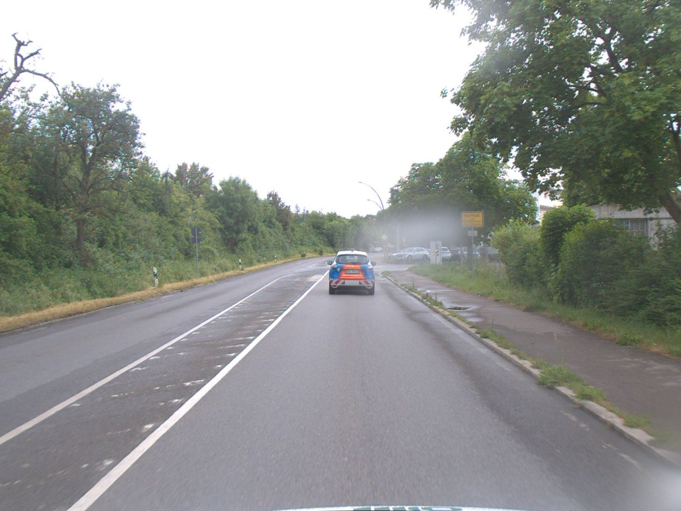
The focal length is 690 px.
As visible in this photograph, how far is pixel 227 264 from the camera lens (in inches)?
2305

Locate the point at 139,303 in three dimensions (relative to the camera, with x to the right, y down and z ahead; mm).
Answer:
(-6925, 1579, 24038)

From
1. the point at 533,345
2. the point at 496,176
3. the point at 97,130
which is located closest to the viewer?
the point at 533,345

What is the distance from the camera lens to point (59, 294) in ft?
75.7

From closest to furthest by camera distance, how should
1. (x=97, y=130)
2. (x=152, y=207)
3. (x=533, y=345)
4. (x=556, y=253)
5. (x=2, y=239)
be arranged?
(x=533, y=345), (x=556, y=253), (x=2, y=239), (x=97, y=130), (x=152, y=207)

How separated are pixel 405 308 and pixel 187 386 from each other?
459 inches

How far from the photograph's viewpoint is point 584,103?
16024 mm

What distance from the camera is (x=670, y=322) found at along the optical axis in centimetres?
1298

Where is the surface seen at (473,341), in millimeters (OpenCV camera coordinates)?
(2368, 1460, 12204)

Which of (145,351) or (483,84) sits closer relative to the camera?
(145,351)

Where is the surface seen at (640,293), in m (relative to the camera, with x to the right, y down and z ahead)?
(6.13, 0.75, 13.78)

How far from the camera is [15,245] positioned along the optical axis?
77.4 feet

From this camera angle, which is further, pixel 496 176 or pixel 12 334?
pixel 496 176

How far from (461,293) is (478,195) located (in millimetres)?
30549

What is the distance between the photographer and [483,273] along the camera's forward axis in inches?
1181

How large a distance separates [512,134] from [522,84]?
3.60 ft

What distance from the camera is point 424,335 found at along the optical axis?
12.9m

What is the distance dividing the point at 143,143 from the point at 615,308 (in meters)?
20.6

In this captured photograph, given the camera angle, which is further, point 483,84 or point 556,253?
point 556,253

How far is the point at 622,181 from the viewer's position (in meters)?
14.5

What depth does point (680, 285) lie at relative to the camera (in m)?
11.9

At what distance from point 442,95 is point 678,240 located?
5740 mm

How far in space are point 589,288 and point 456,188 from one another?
36.1m
